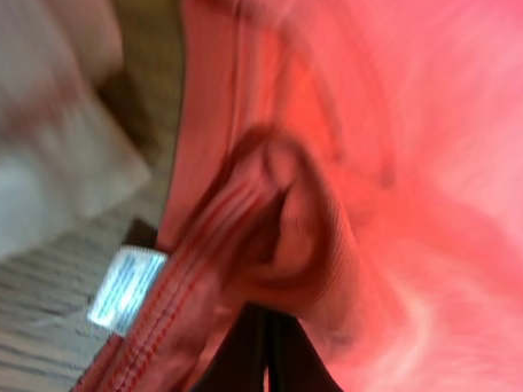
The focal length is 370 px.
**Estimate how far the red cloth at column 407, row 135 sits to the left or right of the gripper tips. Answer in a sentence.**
That's 4.4 cm to the right.

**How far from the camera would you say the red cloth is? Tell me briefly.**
Close to 11.6 cm.

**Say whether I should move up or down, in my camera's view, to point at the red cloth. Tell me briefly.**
Needs to go up.

